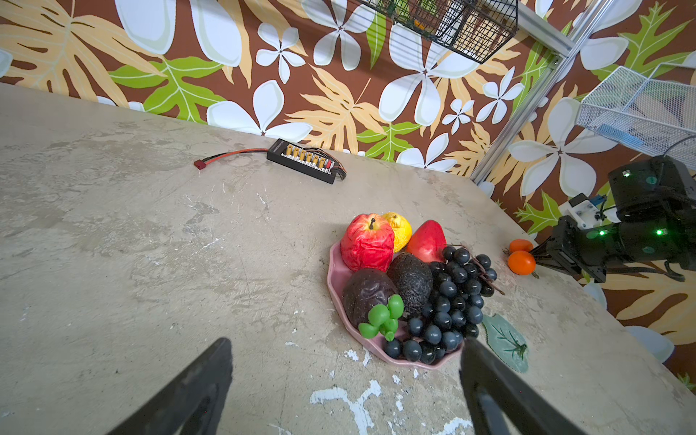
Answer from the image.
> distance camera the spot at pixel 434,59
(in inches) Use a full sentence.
Seen from the camera, the spot at pixel 434,59 lies at a depth of 23.2 inches.
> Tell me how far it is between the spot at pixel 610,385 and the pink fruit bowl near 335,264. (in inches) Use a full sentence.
A string stretched from the spot at pixel 610,385 to the pink fruit bowl near 335,264 would measure 17.2 inches.
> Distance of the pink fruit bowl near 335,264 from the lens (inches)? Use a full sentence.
The image puts the pink fruit bowl near 335,264 at a depth of 12.6 inches.
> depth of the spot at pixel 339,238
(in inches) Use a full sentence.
In camera coordinates, the spot at pixel 339,238 has a depth of 15.1 inches.
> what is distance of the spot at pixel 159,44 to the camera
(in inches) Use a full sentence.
The image puts the spot at pixel 159,44 at a depth of 17.0 inches.
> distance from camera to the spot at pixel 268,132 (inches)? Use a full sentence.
The spot at pixel 268,132 sits 22.9 inches from the camera.
